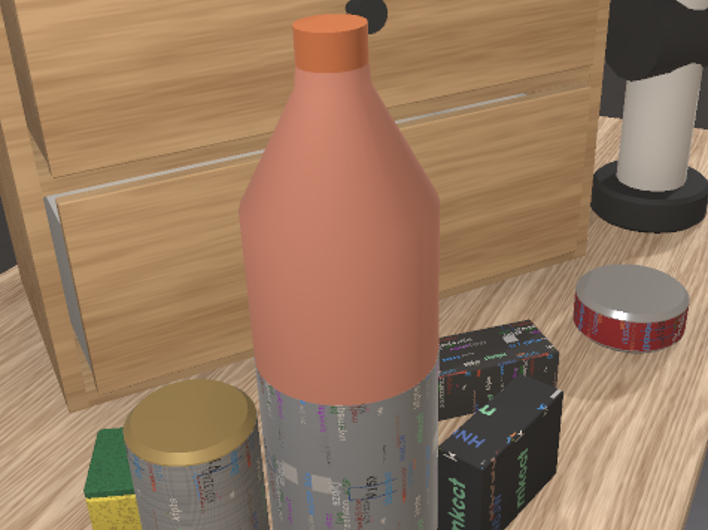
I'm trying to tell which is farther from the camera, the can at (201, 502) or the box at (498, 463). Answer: the box
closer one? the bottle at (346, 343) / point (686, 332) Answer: the bottle at (346, 343)
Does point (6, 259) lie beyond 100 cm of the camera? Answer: yes
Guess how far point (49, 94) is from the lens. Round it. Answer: 53 cm
